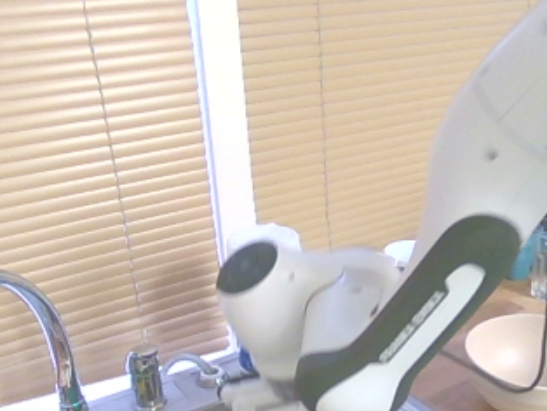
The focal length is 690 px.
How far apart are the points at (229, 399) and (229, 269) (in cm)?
19.0
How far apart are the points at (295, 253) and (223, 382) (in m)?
0.203
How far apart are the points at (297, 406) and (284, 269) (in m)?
0.221
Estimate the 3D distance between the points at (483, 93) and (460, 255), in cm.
11.3
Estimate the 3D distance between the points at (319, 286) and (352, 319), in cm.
5.6
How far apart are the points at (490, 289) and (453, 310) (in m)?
0.032
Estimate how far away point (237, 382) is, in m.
0.781
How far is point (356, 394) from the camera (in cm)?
58.1
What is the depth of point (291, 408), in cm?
79.7
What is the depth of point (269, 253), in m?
0.650
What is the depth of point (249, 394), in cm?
77.5
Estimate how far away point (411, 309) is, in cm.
52.7
